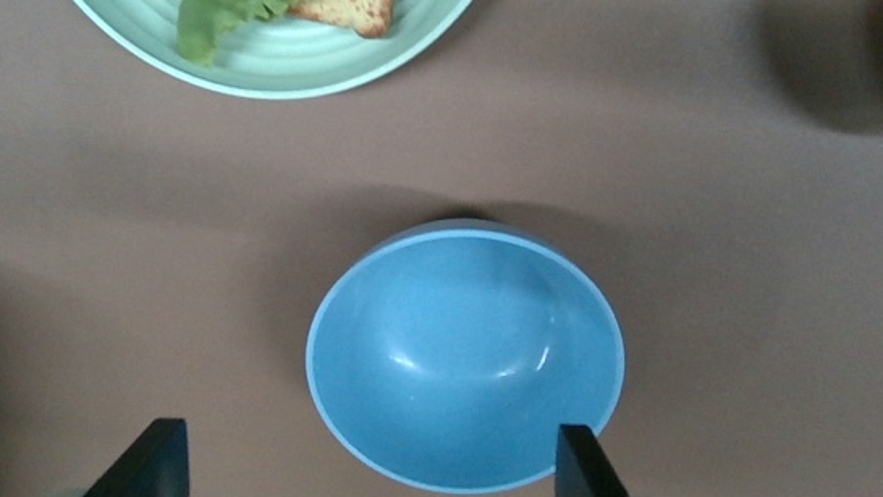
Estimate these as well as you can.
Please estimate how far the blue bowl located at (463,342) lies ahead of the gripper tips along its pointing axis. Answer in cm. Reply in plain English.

Still 15.6 centimetres.

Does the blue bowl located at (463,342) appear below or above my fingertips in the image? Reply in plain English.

In the image, the blue bowl located at (463,342) is above the fingertips.

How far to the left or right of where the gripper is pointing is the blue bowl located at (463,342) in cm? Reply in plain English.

3.6 centimetres to the right or so.

